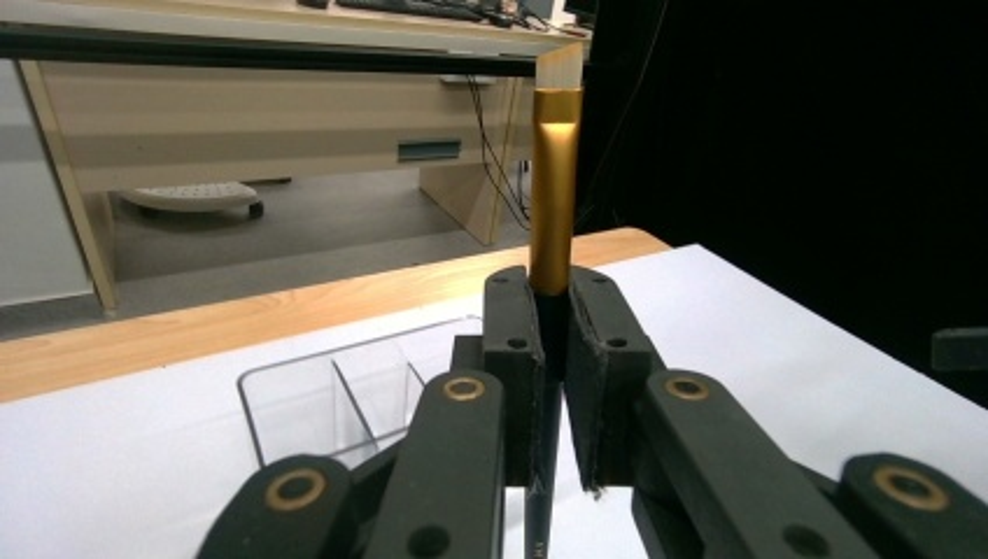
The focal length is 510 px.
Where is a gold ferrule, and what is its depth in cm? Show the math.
Pixel: (553, 199)
Endpoints: (552, 294), (558, 90)
Span in the image = sqrt((558 - 552)^2 + (294 - 90)^2) = 204 px
Physical span: about 3.9 cm
Depth = focal length * physical span / span in the image = 510 * 3.9 / 204 = 9.8 cm
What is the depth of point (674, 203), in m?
1.57
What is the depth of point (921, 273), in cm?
103.9
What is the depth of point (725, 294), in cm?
56.2
